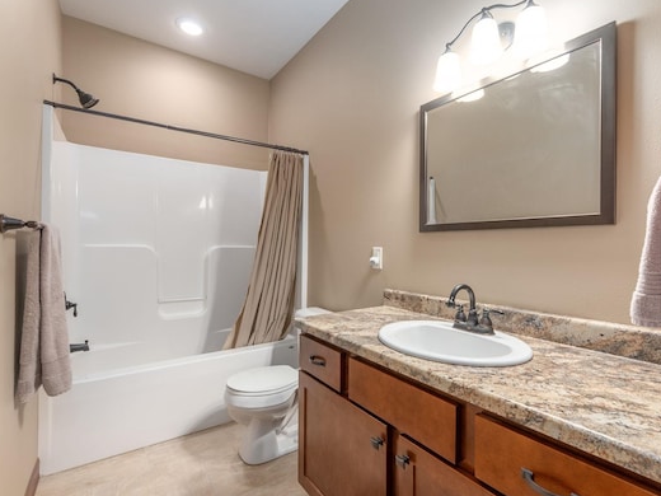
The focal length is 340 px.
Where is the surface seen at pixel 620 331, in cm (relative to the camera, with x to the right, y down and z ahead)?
(84, 24, 94)

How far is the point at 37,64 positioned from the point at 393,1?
178 cm

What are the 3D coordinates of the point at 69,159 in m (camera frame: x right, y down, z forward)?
(-1.68, -0.57, 2.29)

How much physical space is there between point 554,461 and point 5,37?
1930mm

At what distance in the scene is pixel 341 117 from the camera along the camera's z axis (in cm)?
224

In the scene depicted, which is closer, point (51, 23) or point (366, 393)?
point (366, 393)

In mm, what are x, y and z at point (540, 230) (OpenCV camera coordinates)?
(752, -62, 1176)

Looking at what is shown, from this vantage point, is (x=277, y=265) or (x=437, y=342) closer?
(x=437, y=342)

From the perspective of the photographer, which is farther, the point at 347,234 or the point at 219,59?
the point at 219,59

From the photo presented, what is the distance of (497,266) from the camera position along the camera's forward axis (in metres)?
1.31

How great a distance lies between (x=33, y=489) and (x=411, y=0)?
9.57 feet

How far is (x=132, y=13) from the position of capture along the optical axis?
2.44 metres

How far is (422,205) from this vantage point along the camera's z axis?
1620 millimetres

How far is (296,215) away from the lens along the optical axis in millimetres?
2577

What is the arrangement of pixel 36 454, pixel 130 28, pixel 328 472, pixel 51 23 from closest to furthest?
pixel 328 472, pixel 36 454, pixel 51 23, pixel 130 28

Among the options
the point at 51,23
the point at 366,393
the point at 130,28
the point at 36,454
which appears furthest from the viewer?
the point at 130,28

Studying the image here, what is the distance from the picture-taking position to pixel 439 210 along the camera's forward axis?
5.07ft

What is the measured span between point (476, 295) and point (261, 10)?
2.29 meters

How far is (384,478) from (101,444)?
1643mm

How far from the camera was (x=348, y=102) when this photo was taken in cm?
216

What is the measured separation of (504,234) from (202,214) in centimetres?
242

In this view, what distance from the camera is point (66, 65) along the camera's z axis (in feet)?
8.38

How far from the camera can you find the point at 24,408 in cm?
150
